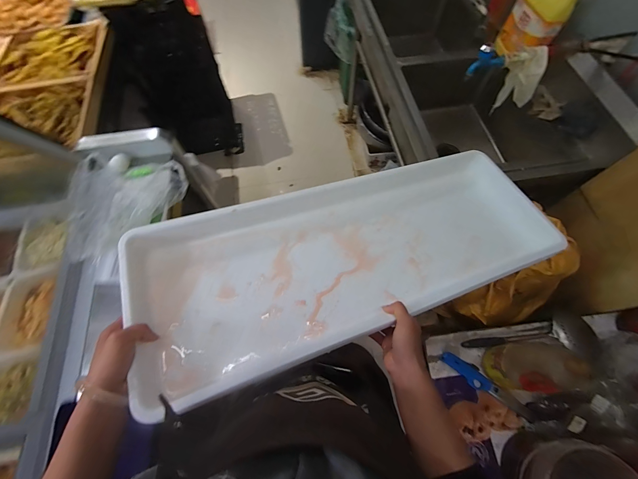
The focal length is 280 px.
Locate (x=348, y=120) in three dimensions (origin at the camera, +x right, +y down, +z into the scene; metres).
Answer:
(0.183, -0.732, 1.710)

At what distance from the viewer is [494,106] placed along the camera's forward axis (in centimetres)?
89.7

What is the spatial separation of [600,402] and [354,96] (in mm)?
1564

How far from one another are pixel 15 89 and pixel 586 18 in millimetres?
1830

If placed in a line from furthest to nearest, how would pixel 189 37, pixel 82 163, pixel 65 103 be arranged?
1. pixel 189 37
2. pixel 65 103
3. pixel 82 163

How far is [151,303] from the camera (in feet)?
1.391

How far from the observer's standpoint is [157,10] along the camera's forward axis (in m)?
1.205

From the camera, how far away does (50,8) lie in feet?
3.500

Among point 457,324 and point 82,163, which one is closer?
point 82,163

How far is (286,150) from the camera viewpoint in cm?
168.0

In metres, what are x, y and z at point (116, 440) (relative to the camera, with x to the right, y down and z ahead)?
(-0.237, 0.236, 0.325)

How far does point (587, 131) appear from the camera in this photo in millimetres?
790

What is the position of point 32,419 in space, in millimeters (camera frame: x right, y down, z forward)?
(-571, 358, 553)

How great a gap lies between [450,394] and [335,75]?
75.57 inches

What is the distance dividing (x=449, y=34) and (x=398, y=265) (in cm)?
129.0

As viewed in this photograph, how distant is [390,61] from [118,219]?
3.267 ft

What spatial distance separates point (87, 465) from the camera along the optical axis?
0.307m

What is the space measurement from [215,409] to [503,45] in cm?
132.6

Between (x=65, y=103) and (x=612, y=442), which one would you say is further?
(x=65, y=103)

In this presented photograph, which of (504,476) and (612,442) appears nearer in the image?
(612,442)

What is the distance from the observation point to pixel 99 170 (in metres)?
0.750

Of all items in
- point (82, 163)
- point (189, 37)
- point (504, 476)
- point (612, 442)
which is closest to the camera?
point (612, 442)

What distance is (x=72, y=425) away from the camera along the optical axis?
30.9cm
